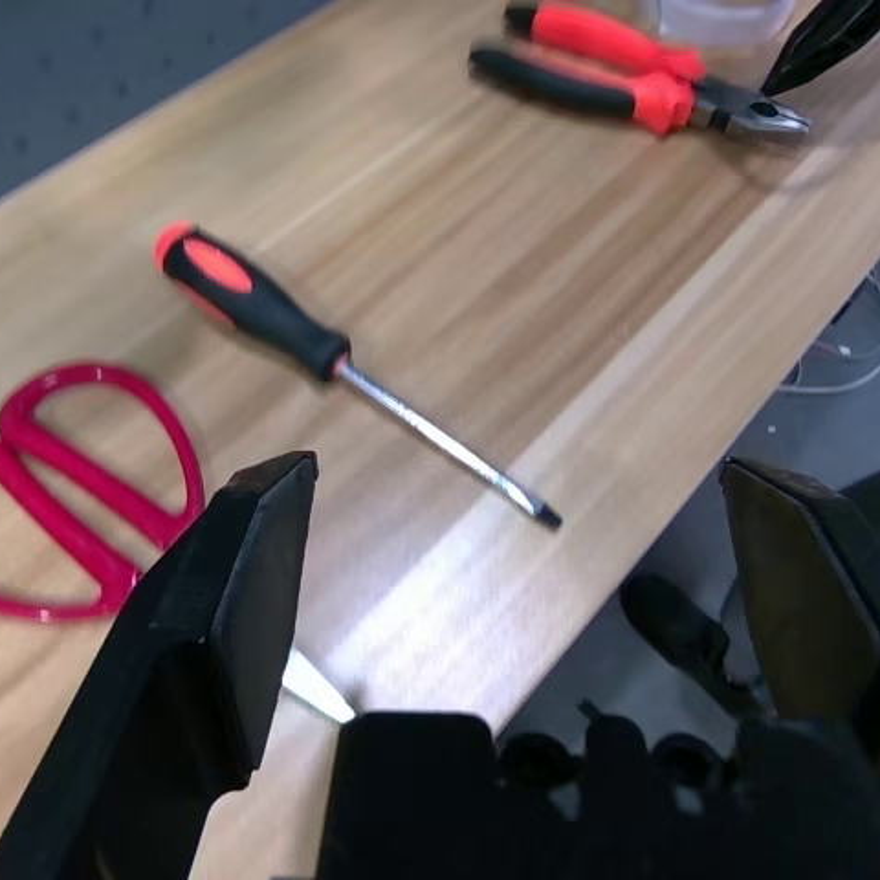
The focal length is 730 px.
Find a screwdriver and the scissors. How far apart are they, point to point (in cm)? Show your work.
Screwdriver: pixel (233, 288), depth ≈ 26.0 cm
Scissors: pixel (21, 439), depth ≈ 24.2 cm
Difference in the image plane ≈ 8.5 cm
Depth difference = 26.0 - 24.2 = 1.8 cm
Total distance = √(difference in the image plane² + depth difference²) = √(8.5² + 1.8²) = 8.7 cm
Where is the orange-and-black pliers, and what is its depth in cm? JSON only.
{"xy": [664, 92], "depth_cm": 32.3}
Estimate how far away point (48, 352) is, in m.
0.266
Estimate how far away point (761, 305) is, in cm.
28.8
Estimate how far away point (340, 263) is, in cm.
29.0
